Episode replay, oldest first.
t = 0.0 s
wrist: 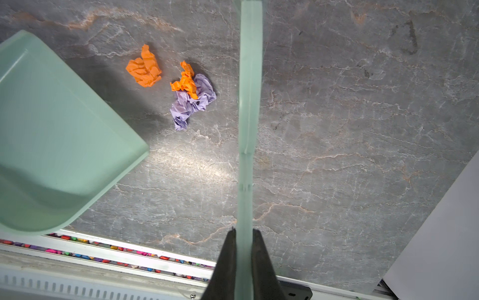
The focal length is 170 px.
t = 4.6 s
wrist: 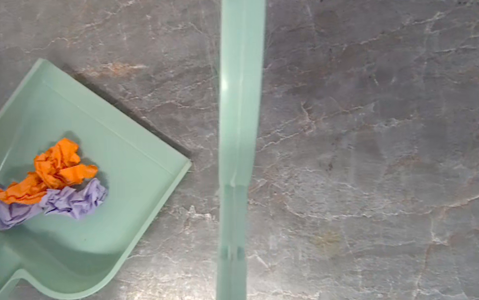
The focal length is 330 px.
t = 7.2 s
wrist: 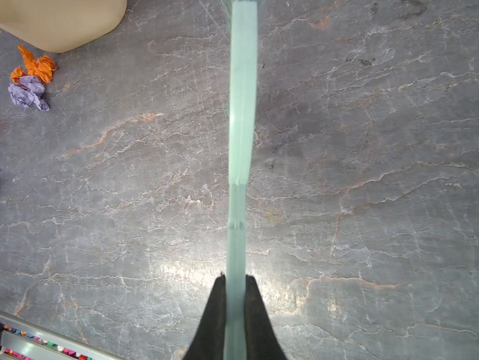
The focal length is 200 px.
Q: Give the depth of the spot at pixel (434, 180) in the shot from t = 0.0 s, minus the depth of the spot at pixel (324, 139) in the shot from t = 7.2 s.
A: 3.1 inches.
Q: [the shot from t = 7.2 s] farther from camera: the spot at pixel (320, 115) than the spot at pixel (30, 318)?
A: No.
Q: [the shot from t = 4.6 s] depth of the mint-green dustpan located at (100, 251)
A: 10.0 inches.
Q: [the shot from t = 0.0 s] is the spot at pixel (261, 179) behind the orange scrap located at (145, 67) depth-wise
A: Yes.
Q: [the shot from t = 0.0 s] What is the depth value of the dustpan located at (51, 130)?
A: 6.7 inches.
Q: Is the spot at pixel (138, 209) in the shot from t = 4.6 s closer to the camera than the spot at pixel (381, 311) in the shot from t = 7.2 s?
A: No.
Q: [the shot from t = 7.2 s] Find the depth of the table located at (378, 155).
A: 8.2 inches.
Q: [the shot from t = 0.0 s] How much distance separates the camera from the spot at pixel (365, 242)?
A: 12.7 inches.
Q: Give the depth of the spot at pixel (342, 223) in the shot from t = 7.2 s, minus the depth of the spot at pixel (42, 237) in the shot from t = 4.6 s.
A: -1.7 inches.
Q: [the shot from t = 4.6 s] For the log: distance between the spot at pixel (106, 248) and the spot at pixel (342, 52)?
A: 8.9 inches.
